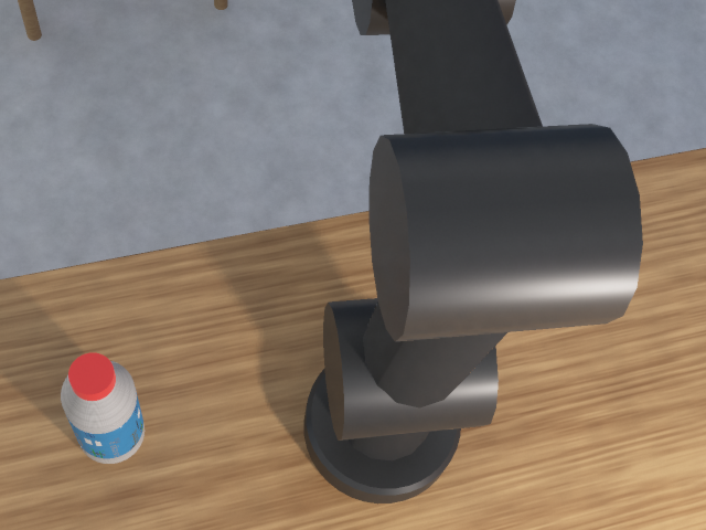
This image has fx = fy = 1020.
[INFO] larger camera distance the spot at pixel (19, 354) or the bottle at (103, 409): the spot at pixel (19, 354)
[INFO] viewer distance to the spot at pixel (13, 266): 1.82 meters
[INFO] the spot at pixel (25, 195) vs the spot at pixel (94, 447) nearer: the spot at pixel (94, 447)
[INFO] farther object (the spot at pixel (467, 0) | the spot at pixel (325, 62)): the spot at pixel (325, 62)
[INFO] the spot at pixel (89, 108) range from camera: 1.98 meters
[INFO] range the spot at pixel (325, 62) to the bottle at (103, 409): 1.48 meters
